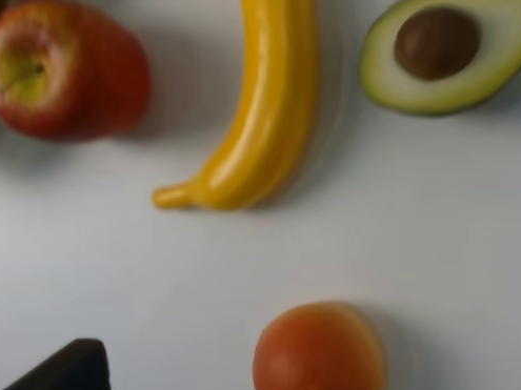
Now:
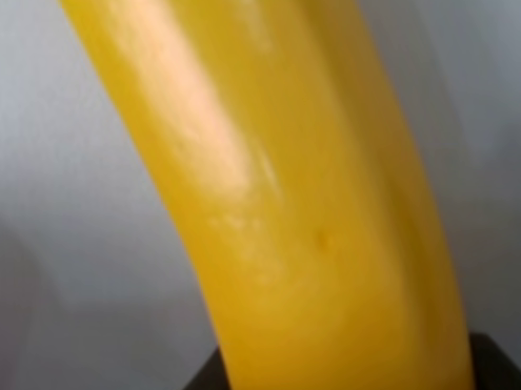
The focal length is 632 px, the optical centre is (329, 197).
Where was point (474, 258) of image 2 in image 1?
[324, 63]
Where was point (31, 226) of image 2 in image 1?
[195, 29]
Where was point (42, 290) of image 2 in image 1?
[193, 51]
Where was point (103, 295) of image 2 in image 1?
[210, 56]
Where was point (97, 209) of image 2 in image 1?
[215, 27]
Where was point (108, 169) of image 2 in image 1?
[221, 15]
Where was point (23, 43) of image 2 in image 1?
out of view
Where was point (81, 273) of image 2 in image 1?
[205, 47]
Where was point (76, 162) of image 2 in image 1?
[213, 11]
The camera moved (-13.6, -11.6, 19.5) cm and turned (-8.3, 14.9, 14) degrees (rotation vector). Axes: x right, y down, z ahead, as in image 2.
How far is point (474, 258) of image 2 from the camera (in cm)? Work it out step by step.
In image 1: (324, 63)
Lens distortion: small
Without the rotation = (324, 63) rotated by (8.3, -14.9, -14) degrees = (105, -17)
Disparity in x = 105 - 474 = -369 px
Pixels from centre = 105 - 329 = -224 px
Depth = (focal length × move right - pixels from centre × move ahead) / disparity = (632 × (-13.6) - (-224) × 19.5) / (-369) = (-8595.2 - (-4368)) / (-369) = -4227.2 / (-369) = 11.5 cm
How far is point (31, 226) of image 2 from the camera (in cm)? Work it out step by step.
In image 1: (195, 29)
Lens distortion: small
Without the rotation = (195, 29) rotated by (8.3, -14.9, -14) degrees = (-59, -31)
Disparity in y = -31 - 226 = -257 px
Pixels from centre = -31 - 197 = -228 px
Depth = (focal length × move down - pixels from centre × move ahead) / disparity = (632 × (-11.6) - (-228) × 19.5) / (-257) = (-7331.2 - (-4446)) / (-257) = -2885.2 / (-257) = 11.2 cm
